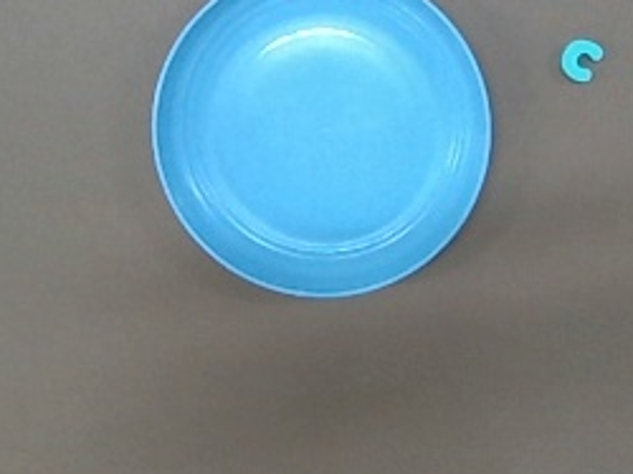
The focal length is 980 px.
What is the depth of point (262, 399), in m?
0.619
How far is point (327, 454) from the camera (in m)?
0.623
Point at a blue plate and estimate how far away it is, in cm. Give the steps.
Pixel: (320, 97)
Edge pixels: (153, 129), (489, 129)
Size in pixels = 489 - 153 = 336 px
True size ≈ 19.7 cm
Distance from the camera = focal length × true size / size in pixels = 980 × 19.7 / 336 = 57.5 cm
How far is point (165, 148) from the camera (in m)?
0.576
